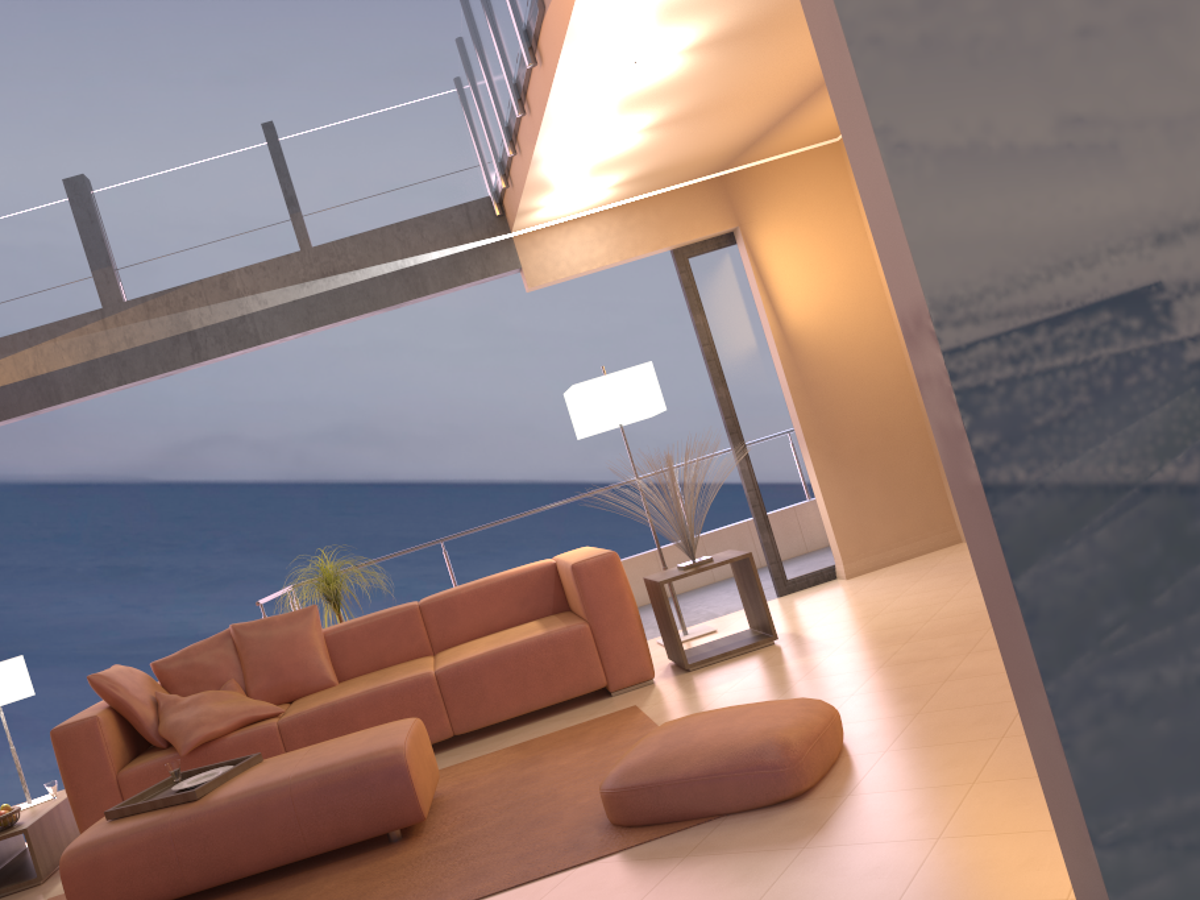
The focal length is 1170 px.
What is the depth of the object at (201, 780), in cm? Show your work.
Opposite edges: (172, 790), (231, 765)
True span ≈ 24.1 cm
Apparent span = √((231 - 172)² + (790 - 765)²) = 64 px
Depth = focal length · true span / apparent span = 1170 · 24.1 / 64 = 440.6 cm
